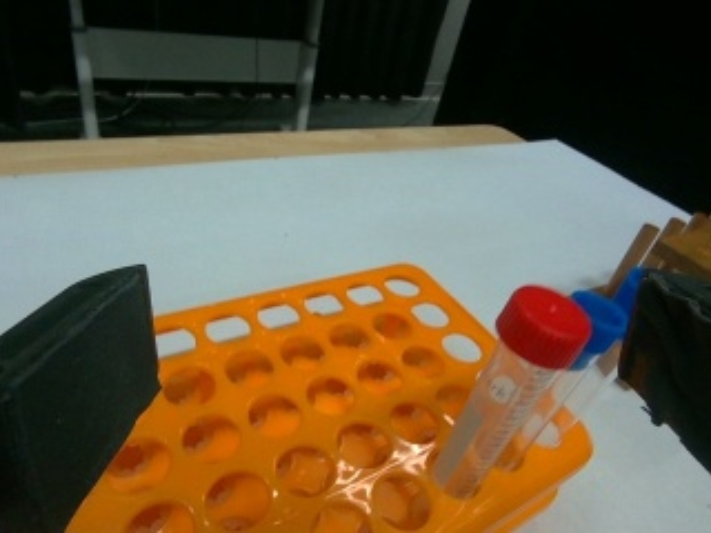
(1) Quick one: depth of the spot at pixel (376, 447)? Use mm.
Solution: About 168 millimeters
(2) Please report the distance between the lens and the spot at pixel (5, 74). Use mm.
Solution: About 1292 millimeters
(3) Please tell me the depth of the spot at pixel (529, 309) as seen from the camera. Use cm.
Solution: About 12.0 centimeters
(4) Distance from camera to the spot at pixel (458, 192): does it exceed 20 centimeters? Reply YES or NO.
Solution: YES
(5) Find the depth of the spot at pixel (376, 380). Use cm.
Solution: About 19.3 centimeters
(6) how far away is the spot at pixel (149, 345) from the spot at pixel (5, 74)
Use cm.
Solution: About 162.0 centimeters
